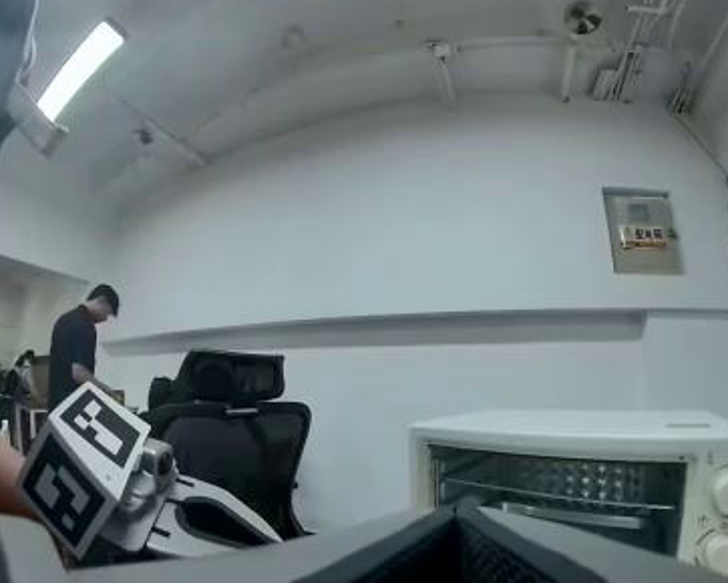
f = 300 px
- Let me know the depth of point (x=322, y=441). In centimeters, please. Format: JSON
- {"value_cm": 185.2}
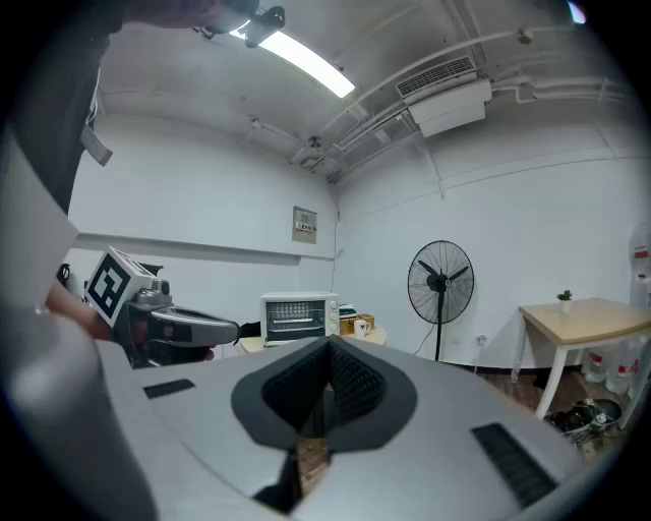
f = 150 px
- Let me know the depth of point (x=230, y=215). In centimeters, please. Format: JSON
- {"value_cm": 165.1}
